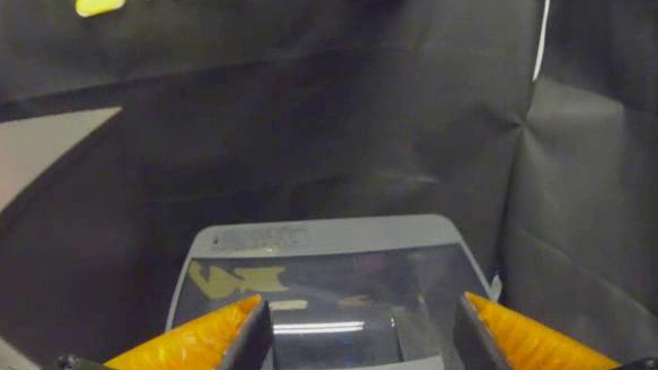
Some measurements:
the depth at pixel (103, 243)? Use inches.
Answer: Looks like 13 inches.
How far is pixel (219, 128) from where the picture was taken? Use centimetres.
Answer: Estimated at 76 centimetres.
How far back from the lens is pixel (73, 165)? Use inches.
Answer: I'd estimate 12 inches.
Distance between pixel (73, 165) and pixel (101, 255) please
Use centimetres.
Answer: I'd say 11 centimetres.
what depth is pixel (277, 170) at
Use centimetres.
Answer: It's 85 centimetres away.
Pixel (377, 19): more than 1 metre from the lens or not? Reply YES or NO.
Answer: NO
